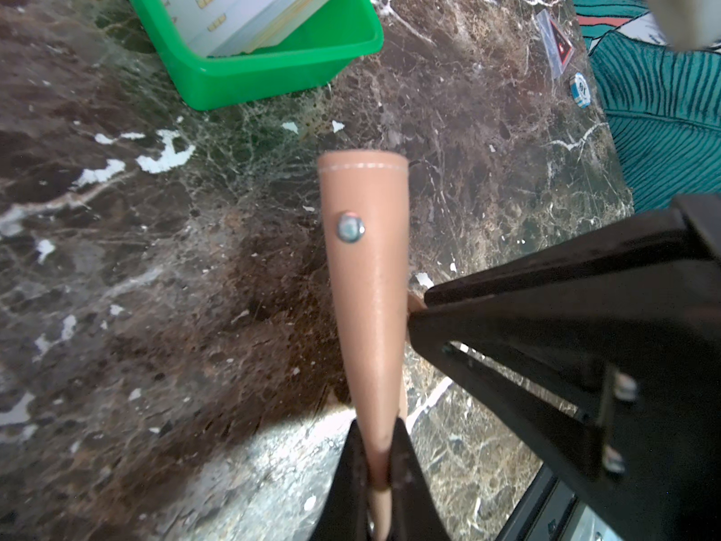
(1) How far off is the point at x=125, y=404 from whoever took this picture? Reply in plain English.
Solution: 109 mm from the camera.
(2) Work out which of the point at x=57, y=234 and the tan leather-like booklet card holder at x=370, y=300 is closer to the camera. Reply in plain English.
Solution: Pretty sure it's the tan leather-like booklet card holder at x=370, y=300.
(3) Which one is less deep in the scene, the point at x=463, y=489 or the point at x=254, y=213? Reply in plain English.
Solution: It looks like the point at x=254, y=213 is nearer.
